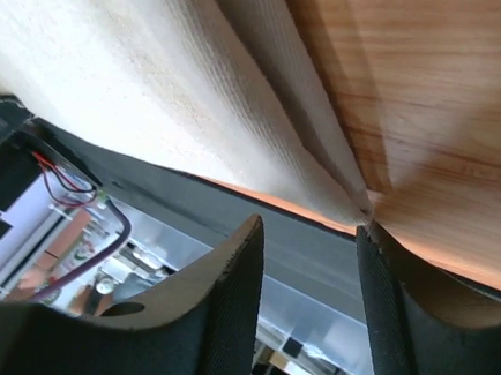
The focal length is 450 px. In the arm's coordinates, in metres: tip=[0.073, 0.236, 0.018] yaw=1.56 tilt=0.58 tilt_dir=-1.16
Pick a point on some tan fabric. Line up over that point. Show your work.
Tan fabric: pixel (86, 12)
Spot straight below the gripper: (323, 207)
Offset right in the picture ≈ -0.055 m
Offset up in the picture ≈ 0.070 m
Picture right, in the arm's axes = (cos(yaw), sin(yaw)) = (cos(1.56), sin(1.56)) = (0.011, 1.000)
Picture up, in the arm's axes = (-sin(yaw), cos(yaw)) = (-1.000, 0.011)
Move = offset right · picture right + offset up · picture up = -0.055 · (0.011, 1.000) + 0.070 · (-1.000, 0.011) = (-0.071, -0.054) m
New position = tip + move = (0.073, 0.236) + (-0.071, -0.054) = (0.002, 0.182) m
Length of the move = √((-0.071)² + (-0.054)²) = 0.089 m
Lined up to begin with (within 0.02 m)? 0.089 ≥ 0.02, so no
